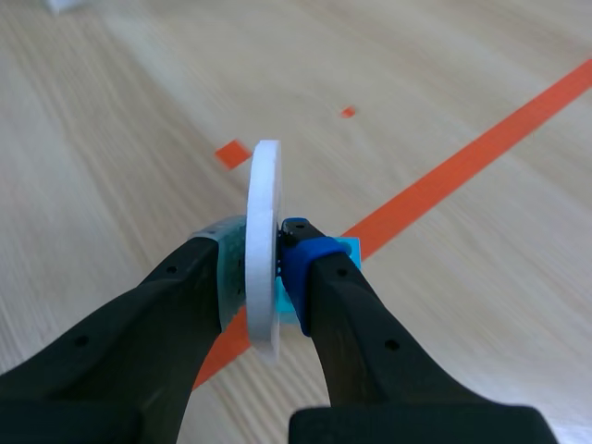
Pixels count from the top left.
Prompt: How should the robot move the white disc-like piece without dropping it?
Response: Keep a steady, gentle grip on it and move it slowly so it doesn't slip out.

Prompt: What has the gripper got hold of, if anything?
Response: It seems to be holding a thin white piece, seen edge-on, between its fingertips.

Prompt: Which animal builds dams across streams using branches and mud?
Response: The beaver

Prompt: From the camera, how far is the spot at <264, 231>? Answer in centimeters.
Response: 9.6 cm

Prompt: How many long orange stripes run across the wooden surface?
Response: One

